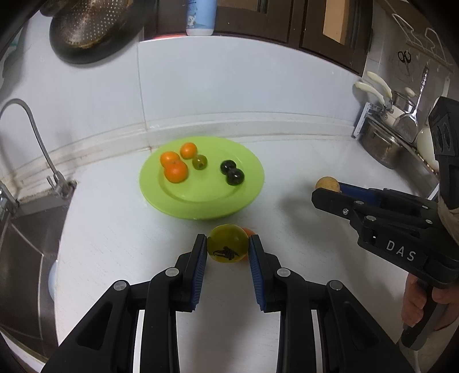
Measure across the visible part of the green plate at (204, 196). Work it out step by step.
True size ≈ 21.4 cm
Edges: (139, 178), (264, 178)
Size in the image = 264 - 139 = 125 px
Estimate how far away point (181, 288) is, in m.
0.072
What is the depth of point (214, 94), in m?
0.341
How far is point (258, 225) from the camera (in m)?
0.253
